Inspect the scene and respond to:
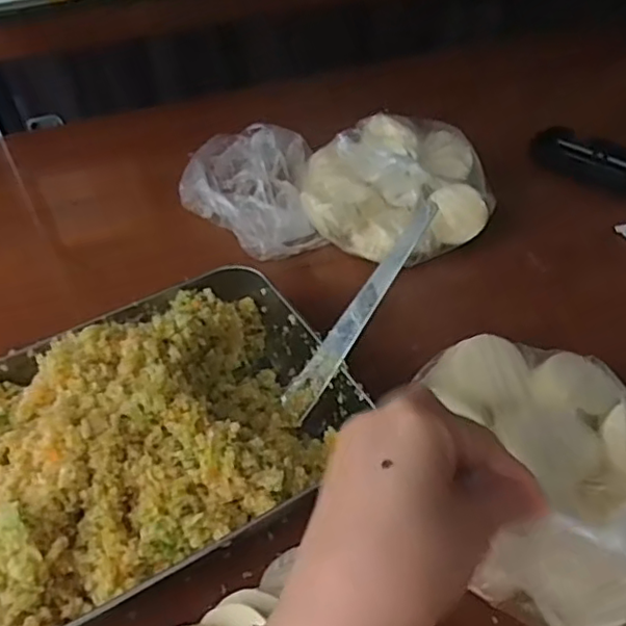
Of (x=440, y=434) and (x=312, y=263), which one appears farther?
(x=312, y=263)

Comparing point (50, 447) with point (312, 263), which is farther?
point (312, 263)

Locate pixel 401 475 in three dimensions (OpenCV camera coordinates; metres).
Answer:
(0.033, 0.060, 0.237)

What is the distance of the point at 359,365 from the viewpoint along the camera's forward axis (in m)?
0.45

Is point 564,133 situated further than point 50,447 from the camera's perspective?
Yes

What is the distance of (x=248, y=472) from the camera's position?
355mm

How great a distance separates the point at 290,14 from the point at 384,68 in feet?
0.54

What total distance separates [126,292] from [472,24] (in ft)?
2.38

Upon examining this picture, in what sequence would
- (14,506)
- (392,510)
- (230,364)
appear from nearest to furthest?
(392,510), (14,506), (230,364)

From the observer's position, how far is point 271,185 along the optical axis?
1.930ft

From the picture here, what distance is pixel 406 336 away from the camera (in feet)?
1.58

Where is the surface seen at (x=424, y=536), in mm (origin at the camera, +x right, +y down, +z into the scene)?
(40, 81, 232)

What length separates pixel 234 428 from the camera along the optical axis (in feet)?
1.18

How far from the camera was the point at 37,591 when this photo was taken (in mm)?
319

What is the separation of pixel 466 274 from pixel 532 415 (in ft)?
0.66

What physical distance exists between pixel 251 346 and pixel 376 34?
718 millimetres

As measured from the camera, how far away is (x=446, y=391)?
0.38 meters

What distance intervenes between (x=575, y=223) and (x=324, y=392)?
30.2 centimetres

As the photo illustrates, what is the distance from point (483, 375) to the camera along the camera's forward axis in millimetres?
383

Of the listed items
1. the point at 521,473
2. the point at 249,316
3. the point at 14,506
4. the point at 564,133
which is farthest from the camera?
the point at 564,133

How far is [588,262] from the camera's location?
0.53 metres

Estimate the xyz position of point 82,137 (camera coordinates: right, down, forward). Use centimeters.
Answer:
(-32.3, -24.5, 89.5)

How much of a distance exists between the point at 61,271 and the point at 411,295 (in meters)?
0.33
